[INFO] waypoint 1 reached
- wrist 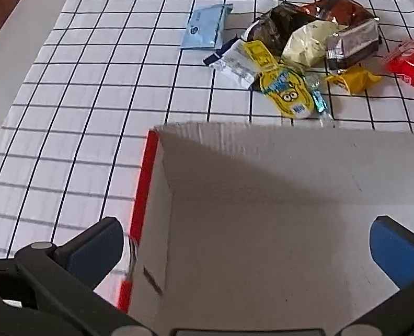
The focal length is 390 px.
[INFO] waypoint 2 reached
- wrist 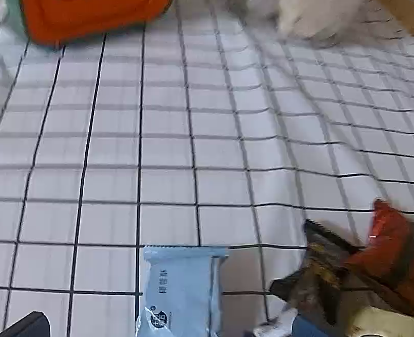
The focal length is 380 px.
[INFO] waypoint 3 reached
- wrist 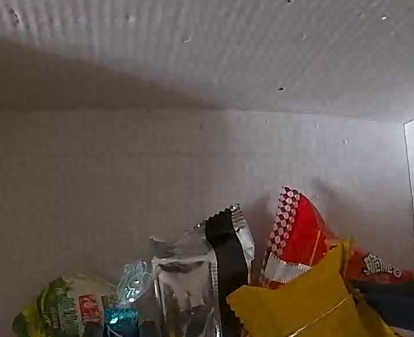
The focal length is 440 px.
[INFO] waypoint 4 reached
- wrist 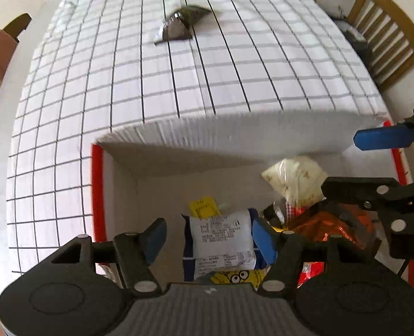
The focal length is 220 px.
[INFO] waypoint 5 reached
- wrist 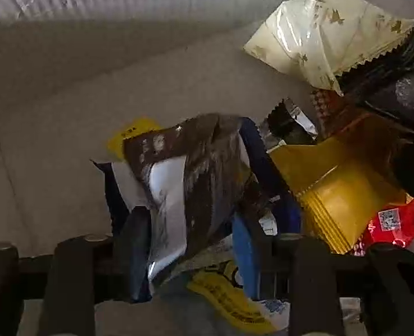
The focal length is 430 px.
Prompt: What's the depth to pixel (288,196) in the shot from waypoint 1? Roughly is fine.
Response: Close to 359 millimeters.

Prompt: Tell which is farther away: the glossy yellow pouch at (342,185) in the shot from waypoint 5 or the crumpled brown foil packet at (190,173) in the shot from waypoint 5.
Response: The glossy yellow pouch is the more distant one.

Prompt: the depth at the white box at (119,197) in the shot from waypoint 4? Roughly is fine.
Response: The camera is 173 millimeters from the white box at (119,197) in the shot from waypoint 4.

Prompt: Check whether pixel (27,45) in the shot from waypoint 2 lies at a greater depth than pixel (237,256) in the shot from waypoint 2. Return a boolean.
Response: True

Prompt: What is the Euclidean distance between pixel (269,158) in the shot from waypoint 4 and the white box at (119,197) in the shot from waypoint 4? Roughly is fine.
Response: It's about 165 millimeters.

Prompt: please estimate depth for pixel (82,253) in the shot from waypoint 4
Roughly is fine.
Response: Looks like 75 millimeters.

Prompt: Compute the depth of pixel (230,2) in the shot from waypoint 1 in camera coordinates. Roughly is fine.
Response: Roughly 551 millimeters from the viewpoint.

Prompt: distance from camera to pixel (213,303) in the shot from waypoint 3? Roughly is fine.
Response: Approximately 178 millimeters.

